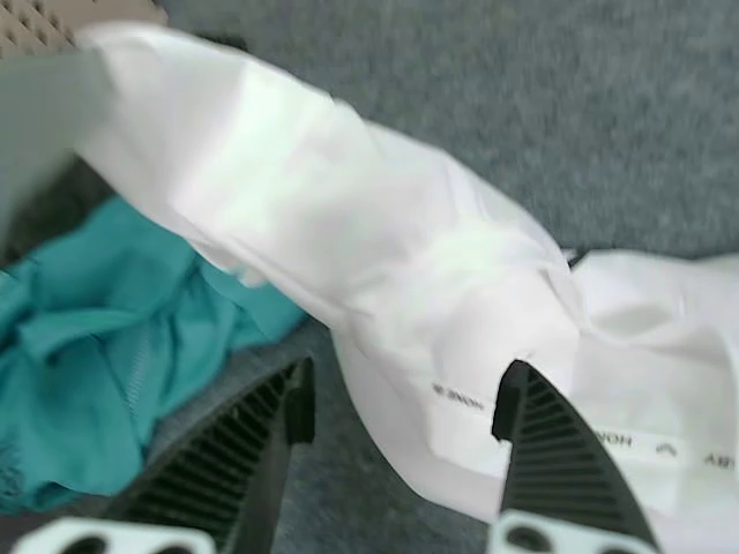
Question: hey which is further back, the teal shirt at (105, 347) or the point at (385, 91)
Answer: The point at (385, 91)

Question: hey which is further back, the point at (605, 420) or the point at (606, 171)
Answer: The point at (606, 171)

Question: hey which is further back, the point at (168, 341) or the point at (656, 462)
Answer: The point at (168, 341)

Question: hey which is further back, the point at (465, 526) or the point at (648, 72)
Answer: The point at (648, 72)

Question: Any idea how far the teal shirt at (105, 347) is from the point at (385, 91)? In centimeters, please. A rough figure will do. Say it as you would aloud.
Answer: Twenty-three centimetres

